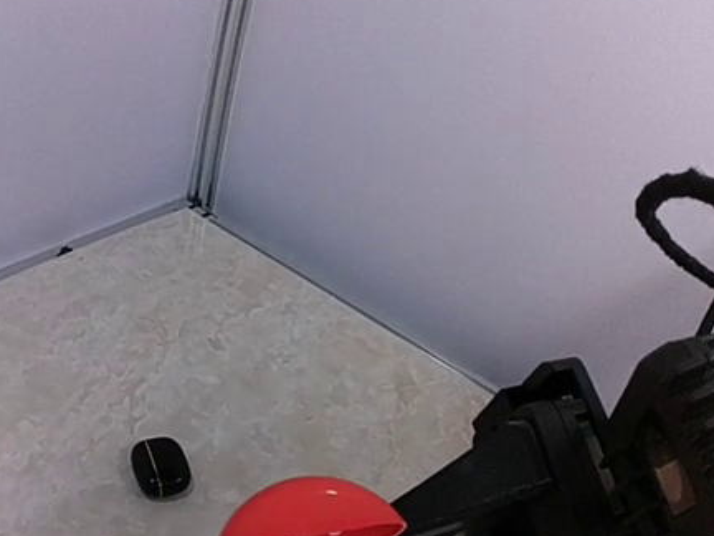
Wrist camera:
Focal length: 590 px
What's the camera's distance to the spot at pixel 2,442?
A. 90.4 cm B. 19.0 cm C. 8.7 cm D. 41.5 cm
D

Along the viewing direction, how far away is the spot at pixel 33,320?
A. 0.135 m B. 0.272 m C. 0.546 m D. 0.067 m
C

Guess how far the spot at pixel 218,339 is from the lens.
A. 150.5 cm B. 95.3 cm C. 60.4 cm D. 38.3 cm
C

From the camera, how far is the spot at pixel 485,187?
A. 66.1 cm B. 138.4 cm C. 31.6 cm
A

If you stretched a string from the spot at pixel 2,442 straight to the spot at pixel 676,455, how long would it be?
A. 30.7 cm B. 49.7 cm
B

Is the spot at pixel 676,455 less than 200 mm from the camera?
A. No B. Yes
B

